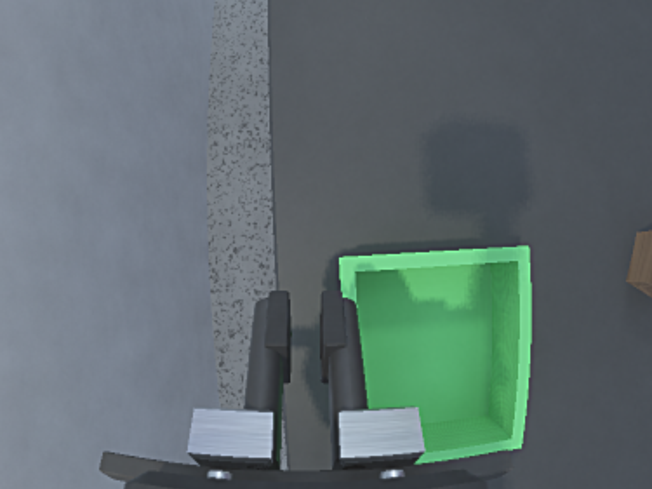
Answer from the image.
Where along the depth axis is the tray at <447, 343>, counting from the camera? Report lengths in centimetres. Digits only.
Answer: 17.6
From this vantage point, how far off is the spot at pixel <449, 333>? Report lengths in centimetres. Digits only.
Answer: 17.6
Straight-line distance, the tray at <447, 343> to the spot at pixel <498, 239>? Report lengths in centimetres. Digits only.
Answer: 6.2
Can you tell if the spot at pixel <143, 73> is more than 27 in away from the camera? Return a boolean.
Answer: false
